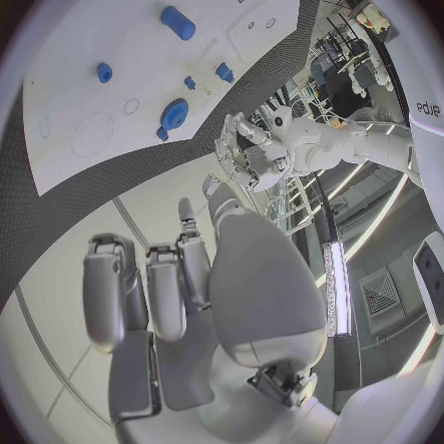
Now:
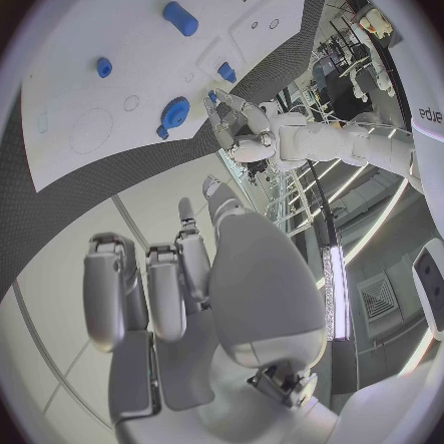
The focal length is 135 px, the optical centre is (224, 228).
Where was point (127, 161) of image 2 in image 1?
[128, 163]
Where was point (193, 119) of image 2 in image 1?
[193, 120]
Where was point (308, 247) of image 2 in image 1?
[309, 244]
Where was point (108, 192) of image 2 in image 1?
[110, 195]
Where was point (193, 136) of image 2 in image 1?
[193, 137]
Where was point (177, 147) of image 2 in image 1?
[177, 148]
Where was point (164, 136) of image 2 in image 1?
[164, 138]
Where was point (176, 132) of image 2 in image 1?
[176, 133]
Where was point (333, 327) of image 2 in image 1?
[335, 323]
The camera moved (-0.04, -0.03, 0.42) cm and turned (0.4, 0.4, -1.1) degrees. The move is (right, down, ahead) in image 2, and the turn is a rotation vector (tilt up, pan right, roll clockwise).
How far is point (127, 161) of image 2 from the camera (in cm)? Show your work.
In image 1: (128, 163)
Lens distortion: too large to triangulate
Depth ≈ 22.5 cm
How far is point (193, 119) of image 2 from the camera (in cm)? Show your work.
In image 1: (193, 120)
Lens distortion: too large to triangulate
Depth ≈ 29.1 cm
